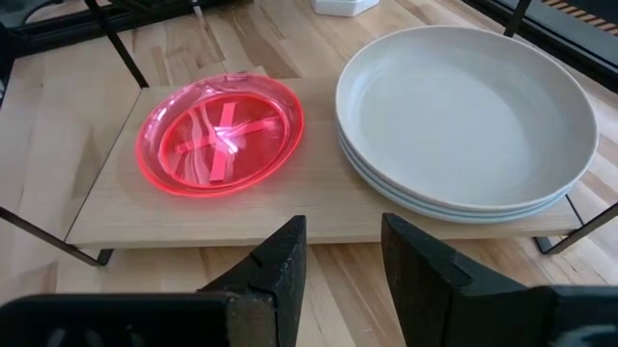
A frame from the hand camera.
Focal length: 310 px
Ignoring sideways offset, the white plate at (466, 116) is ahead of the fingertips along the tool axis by 18.6 cm.
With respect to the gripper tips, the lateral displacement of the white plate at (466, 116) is 12.7 cm to the right.
